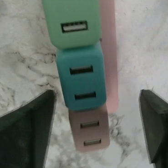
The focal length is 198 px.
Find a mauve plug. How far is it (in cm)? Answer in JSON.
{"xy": [90, 133], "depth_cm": 13.3}
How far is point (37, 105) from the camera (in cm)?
10.8
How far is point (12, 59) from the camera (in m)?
0.174
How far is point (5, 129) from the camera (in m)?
0.075
